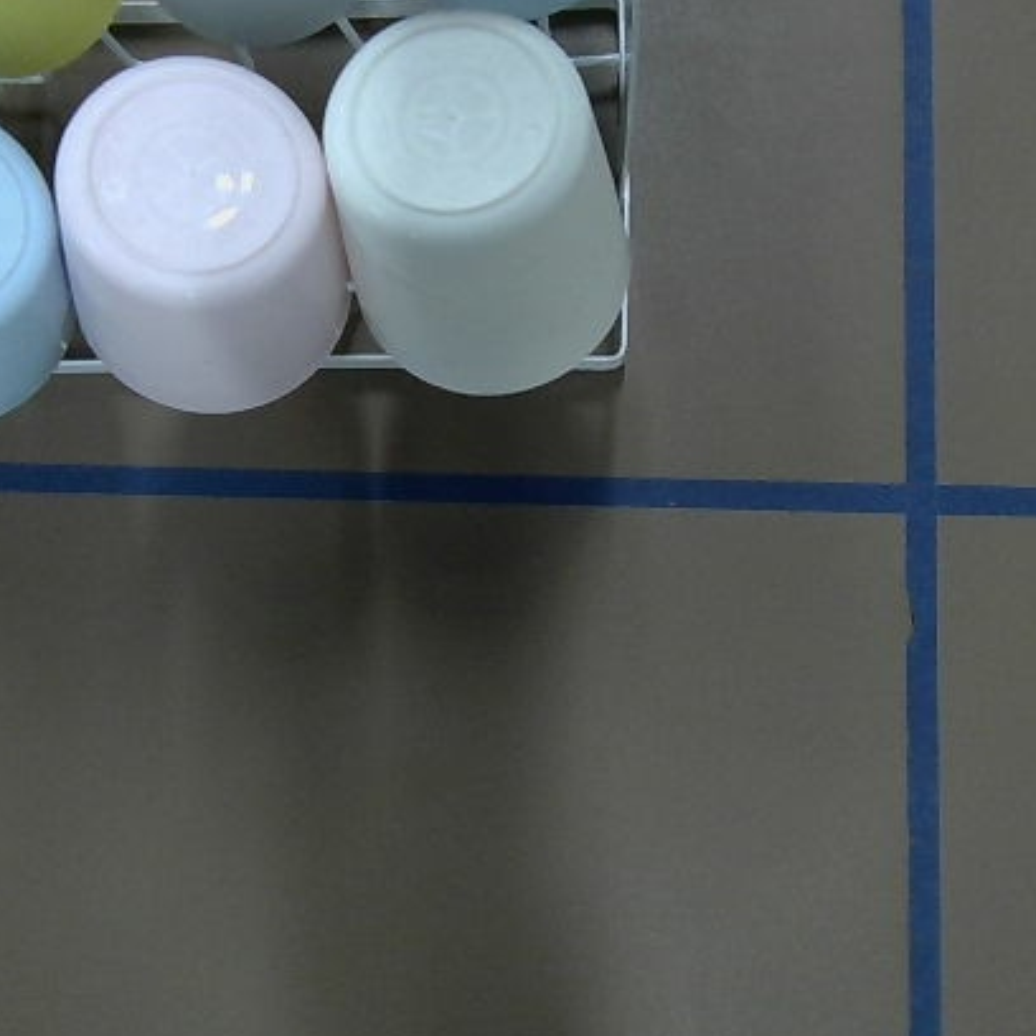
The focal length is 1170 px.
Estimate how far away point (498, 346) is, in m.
0.28
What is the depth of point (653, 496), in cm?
39.2
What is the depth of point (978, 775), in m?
0.37
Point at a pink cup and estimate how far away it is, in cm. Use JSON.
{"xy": [199, 224], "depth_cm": 24.8}
